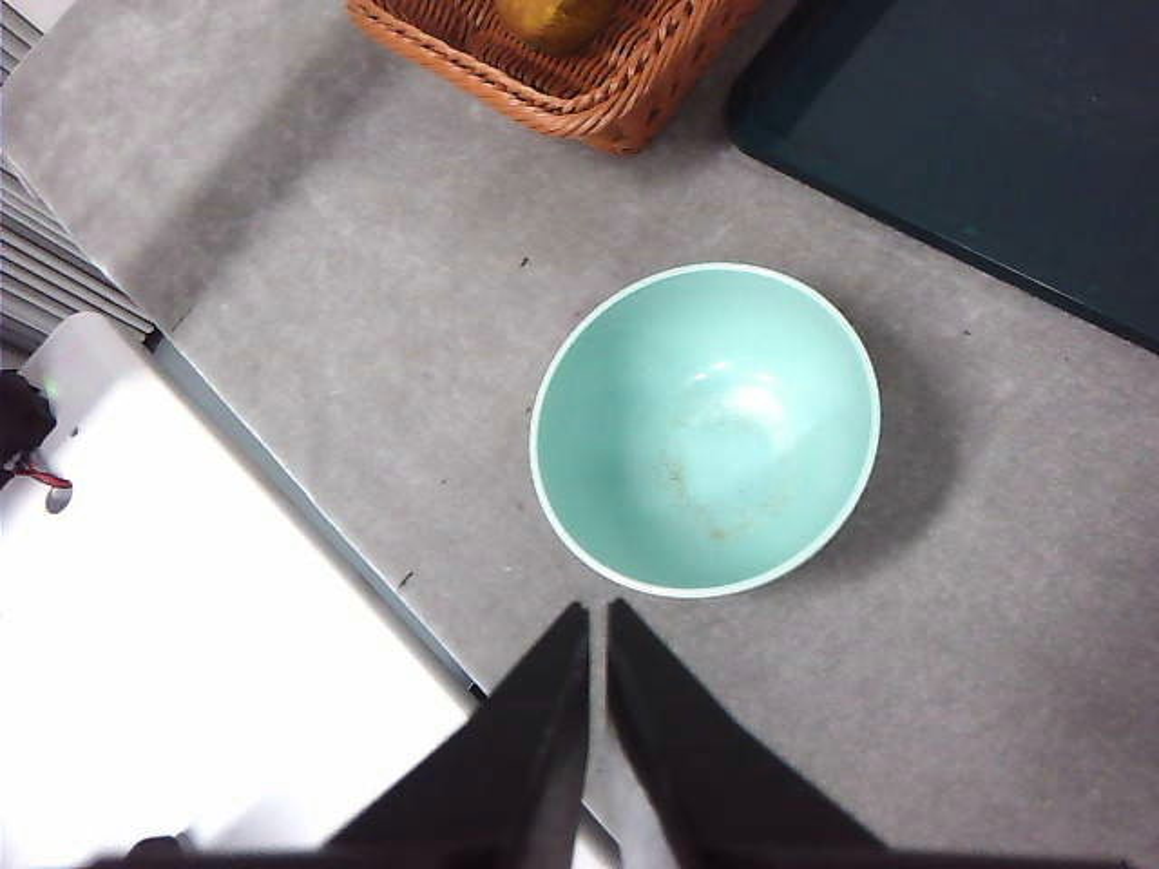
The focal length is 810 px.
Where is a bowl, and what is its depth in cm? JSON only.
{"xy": [707, 417], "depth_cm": 33.4}
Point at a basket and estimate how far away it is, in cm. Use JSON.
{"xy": [609, 98], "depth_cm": 32.8}
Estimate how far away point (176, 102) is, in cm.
53.5
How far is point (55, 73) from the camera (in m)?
0.602
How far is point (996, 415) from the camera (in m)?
0.297
